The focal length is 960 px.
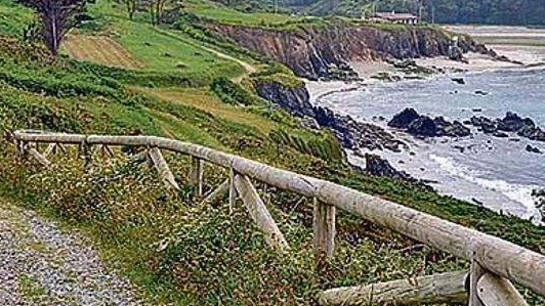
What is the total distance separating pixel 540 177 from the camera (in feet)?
190

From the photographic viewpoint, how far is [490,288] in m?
4.13

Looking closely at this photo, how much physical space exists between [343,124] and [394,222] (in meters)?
69.7

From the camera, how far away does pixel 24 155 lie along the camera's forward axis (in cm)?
1667

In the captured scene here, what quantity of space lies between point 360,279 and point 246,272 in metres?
1.61

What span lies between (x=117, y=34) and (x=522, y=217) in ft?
136

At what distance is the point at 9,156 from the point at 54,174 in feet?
13.6

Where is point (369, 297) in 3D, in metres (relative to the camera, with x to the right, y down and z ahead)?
(0.56, 0.84, 5.56)

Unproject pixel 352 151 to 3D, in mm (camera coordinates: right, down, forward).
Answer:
(5423, -68, 64738)

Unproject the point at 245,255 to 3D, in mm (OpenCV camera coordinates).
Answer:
(-216, 814, 7621)

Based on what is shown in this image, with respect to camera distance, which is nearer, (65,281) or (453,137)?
(65,281)

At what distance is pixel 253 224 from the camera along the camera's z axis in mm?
7951

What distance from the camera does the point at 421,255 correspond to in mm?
5889

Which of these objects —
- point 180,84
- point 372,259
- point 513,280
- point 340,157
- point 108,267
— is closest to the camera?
point 513,280

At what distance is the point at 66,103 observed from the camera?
33.0 meters

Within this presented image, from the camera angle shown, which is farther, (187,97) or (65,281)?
(187,97)

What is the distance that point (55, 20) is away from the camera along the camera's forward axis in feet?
187

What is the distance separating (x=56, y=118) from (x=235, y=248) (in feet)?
68.1

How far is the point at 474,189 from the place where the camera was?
53.6 metres

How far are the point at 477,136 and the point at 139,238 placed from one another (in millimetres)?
65335

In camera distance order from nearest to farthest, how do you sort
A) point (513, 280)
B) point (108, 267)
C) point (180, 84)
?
point (513, 280) → point (108, 267) → point (180, 84)

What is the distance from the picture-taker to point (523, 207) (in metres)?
50.1

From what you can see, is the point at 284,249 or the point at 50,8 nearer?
the point at 284,249
